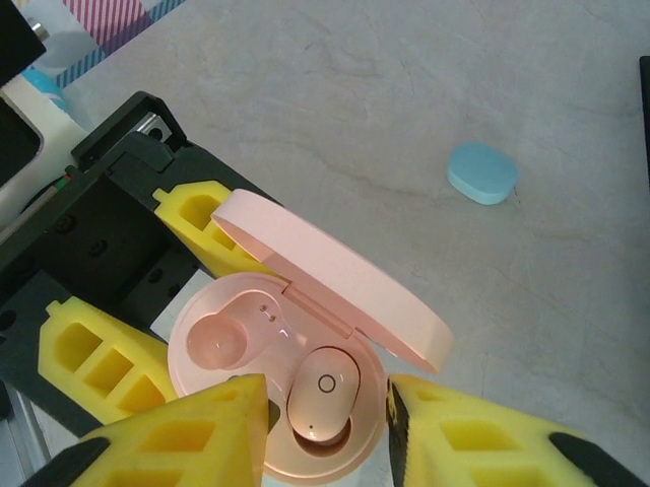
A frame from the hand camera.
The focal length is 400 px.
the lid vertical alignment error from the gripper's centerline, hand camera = 3.5 centimeters up
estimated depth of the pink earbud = 9.6 centimeters
